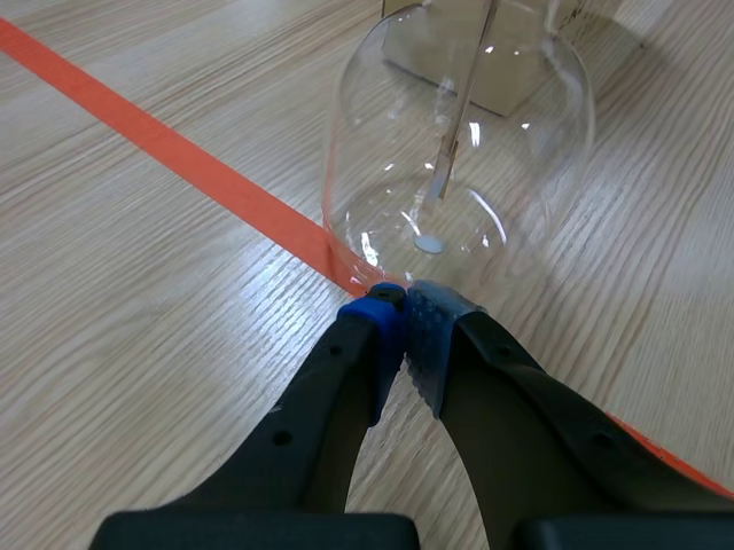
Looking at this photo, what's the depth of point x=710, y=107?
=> Roughly 0.286 metres from the viewpoint.
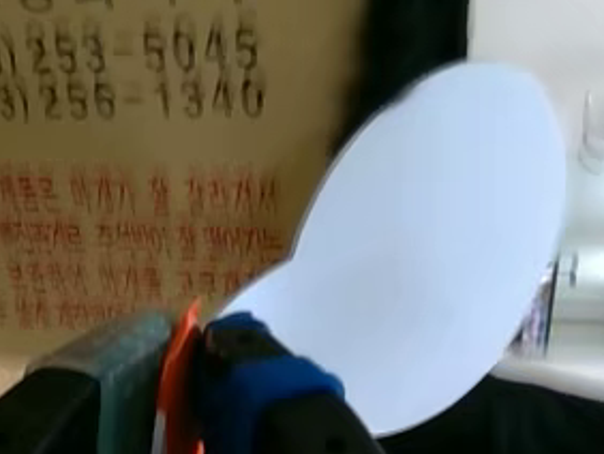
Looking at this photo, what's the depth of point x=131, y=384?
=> Roughly 0.102 metres from the viewpoint.
